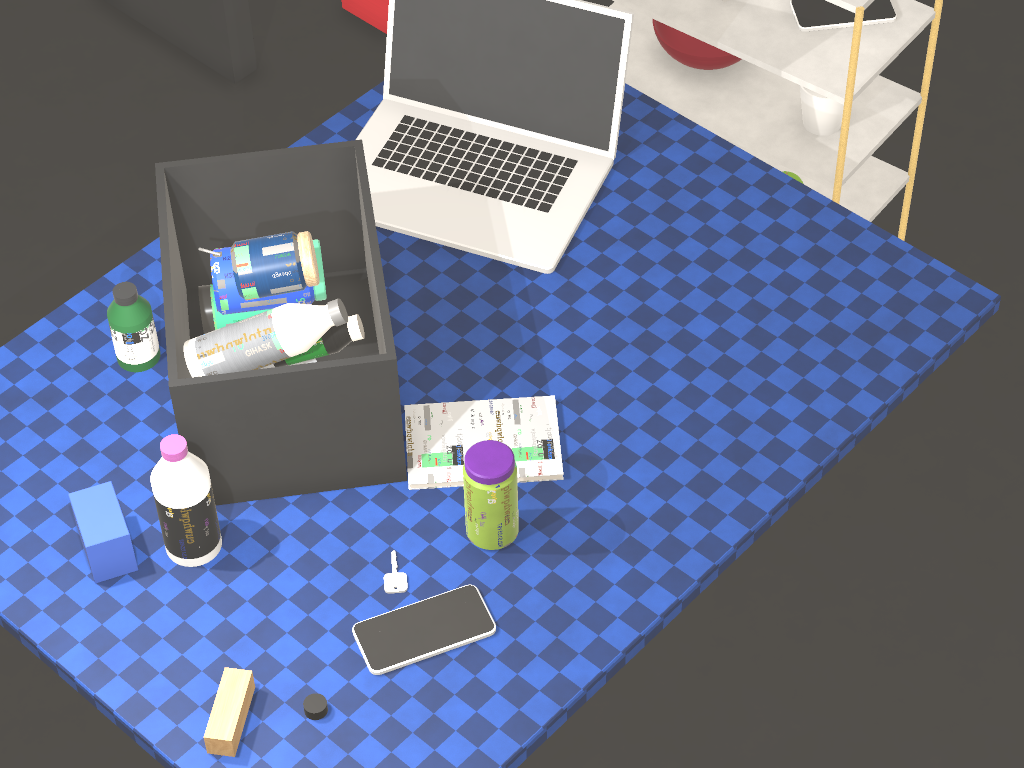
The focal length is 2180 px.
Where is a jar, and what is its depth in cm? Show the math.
Pixel: (274, 265)
Edge pixels: (233, 272), (315, 257)
Span in the image = √((315 − 233)² + (272 − 257)²) = 83 px
True span ≈ 10.1 cm
Distance from the camera = focal length × true span / span in the image = 2180 × 10.1 / 83 = 265.3 cm
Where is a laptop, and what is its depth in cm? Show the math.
Pixel: (496, 122)
Edge pixels: (383, 93), (616, 149)
Span in the image = √((616 − 383)² + (149 − 93)²) = 240 px
True span ≈ 35.1 cm
Distance from the camera = focal length × true span / span in the image = 2180 × 35.1 / 240 = 318.8 cm
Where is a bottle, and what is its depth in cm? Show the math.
Pixel: (185, 504)
Edge pixels: (156, 505), (212, 494)
Span in the image = √((212 − 156)² + (505 − 494)²) = 57 px
True span ≈ 6.5 cm
Distance from the camera = focal length × true span / span in the image = 2180 × 6.5 / 57 = 248.6 cm
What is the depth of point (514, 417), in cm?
270.9
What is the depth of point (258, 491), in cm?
263.0
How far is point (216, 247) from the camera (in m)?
2.830
